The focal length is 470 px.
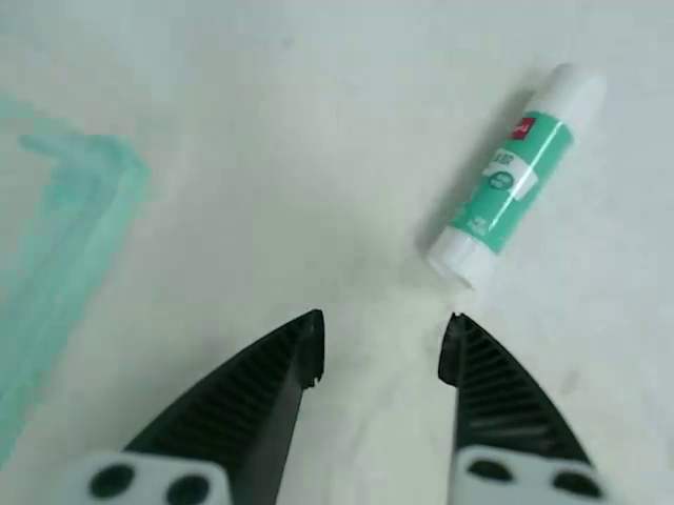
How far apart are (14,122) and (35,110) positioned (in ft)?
0.036

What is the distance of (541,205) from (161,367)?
170mm

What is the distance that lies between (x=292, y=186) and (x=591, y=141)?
128mm

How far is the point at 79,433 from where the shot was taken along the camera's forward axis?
190 mm

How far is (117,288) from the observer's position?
0.201m

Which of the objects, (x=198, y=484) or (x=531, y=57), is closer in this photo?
(x=198, y=484)

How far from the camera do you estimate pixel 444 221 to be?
19.8 centimetres

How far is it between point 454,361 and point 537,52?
5.98 inches

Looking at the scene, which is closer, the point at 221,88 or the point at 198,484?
the point at 198,484

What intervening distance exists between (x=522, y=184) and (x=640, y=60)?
3.28 inches

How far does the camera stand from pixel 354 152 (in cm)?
20.1

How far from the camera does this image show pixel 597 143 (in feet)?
0.660

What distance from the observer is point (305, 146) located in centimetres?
20.2

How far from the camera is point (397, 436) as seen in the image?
0.615 ft

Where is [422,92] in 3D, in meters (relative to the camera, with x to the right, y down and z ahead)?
(0.032, -0.069, 0.204)

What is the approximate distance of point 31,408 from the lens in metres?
0.194

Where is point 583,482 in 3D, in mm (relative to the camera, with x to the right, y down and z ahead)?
(38, 37, 77)

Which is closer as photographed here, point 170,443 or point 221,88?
point 170,443

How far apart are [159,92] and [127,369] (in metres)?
0.120

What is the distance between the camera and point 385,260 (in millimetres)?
195

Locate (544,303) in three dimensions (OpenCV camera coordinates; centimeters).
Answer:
(8.0, 2.0, 19.2)
